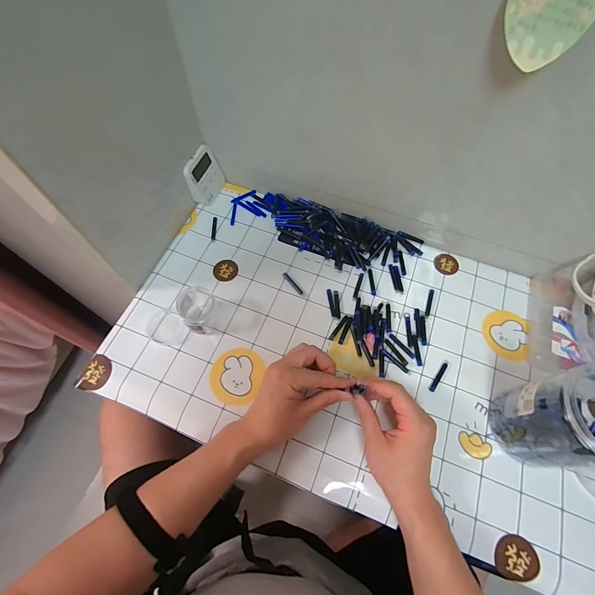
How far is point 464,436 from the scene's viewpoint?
17.22 inches

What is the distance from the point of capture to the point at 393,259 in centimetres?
55.4

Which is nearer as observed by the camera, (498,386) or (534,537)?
(534,537)

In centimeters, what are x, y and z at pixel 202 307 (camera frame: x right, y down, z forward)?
(-14.5, 1.6, 50.0)

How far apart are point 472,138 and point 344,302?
27.1cm

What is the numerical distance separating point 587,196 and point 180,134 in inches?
22.50

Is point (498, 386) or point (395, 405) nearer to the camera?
point (395, 405)

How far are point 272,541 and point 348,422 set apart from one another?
8.57 inches

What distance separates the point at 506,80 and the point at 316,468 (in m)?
0.48

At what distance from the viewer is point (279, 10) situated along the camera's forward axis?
0.40m

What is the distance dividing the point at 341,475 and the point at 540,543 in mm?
243

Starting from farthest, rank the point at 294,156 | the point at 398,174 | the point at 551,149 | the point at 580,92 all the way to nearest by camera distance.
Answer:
the point at 294,156
the point at 398,174
the point at 551,149
the point at 580,92

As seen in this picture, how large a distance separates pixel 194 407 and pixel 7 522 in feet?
3.70

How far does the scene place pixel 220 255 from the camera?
1.805 ft

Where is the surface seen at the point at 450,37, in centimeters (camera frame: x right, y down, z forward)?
(15.9, -26.9, 34.0)

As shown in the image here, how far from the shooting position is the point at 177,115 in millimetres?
499

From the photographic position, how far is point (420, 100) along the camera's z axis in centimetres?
40.1

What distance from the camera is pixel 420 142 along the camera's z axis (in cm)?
44.1

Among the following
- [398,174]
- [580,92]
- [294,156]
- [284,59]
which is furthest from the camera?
[294,156]

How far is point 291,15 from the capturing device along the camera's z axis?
39.8 cm

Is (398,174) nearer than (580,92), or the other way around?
(580,92)

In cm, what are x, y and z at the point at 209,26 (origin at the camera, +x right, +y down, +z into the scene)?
(-11.3, -34.9, 42.2)

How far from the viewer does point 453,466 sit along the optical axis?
421 mm
